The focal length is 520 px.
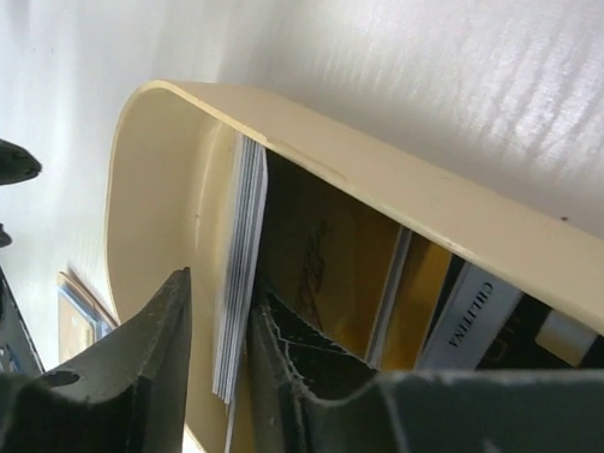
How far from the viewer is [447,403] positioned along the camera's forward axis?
0.035m

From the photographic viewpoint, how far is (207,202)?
20.6cm

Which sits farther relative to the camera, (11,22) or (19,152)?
(11,22)

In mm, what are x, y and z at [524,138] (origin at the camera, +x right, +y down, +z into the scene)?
(48, -20, 123)

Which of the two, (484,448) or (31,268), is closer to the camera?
(484,448)

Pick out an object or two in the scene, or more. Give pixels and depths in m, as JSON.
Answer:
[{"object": "tray", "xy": [460, 213], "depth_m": 0.102}, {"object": "lettered card", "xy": [470, 313], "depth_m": 0.118}, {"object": "yellow card", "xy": [322, 267], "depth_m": 0.157}]

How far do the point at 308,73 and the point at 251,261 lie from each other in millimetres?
68

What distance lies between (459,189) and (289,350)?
55 mm

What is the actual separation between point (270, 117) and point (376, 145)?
0.092ft

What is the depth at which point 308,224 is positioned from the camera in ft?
0.517

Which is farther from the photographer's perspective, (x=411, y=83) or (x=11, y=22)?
(x=11, y=22)

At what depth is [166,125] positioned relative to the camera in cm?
18.3

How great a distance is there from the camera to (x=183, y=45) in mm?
218

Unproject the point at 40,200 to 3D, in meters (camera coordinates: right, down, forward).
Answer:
(-0.212, -0.021, 0.393)

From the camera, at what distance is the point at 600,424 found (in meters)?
0.035

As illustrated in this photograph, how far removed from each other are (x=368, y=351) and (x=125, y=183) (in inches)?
4.16

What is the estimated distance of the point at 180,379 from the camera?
0.102 m

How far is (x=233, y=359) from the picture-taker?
15.1 cm
